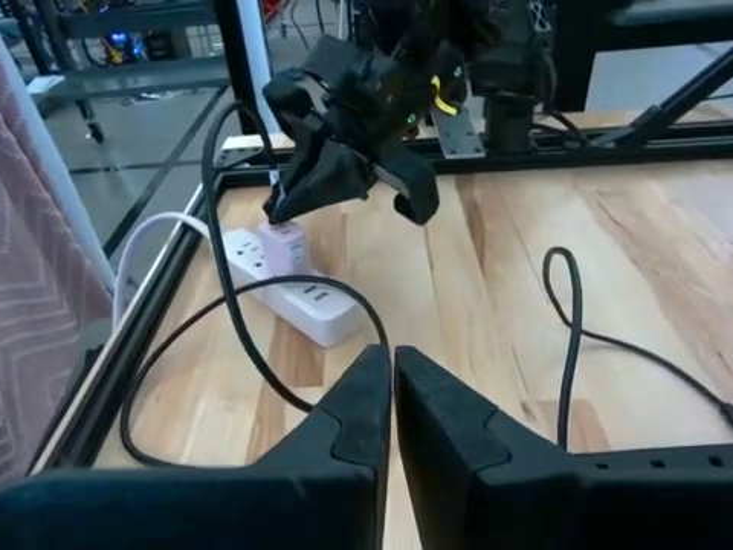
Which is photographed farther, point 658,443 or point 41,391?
point 41,391

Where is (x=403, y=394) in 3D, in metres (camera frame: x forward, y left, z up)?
(0.089, -0.007, -0.022)

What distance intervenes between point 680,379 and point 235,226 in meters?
0.440

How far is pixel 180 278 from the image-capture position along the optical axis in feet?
1.580

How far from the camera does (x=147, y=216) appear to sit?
2287mm

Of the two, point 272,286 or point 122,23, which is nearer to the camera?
point 272,286

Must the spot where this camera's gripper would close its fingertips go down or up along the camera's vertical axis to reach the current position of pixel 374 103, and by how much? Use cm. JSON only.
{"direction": "up", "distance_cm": 15.0}

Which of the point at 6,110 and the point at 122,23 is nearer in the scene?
the point at 6,110

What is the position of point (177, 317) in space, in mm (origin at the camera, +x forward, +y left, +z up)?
(438, 170, -38)

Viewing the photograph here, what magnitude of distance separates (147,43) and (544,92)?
3.523 metres

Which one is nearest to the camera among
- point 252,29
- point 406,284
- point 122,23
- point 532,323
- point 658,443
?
point 658,443

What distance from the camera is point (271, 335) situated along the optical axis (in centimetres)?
41.2

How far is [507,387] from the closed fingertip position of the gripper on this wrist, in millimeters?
271

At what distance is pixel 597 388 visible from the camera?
1.152ft

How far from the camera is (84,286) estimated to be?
1.195 meters

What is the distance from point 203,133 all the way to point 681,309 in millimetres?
3078

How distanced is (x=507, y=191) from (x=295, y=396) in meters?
0.362

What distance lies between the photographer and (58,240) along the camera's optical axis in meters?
1.118

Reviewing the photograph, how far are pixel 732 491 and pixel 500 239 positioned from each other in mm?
484

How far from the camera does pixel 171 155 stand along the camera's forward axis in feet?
9.311

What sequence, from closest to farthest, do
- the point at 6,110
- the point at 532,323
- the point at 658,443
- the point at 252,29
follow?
the point at 658,443
the point at 532,323
the point at 6,110
the point at 252,29

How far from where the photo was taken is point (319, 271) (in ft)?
1.575

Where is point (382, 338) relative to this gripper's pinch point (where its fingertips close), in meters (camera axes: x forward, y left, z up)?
(0.290, -0.007, -0.031)

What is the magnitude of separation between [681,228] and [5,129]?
3.884ft

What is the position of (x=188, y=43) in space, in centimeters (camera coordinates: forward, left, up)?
(331.1, 121.2, 157.4)

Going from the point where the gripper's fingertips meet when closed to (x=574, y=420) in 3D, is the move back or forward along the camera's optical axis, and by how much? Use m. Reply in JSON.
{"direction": "forward", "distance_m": 0.222}

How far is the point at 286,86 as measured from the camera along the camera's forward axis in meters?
0.411
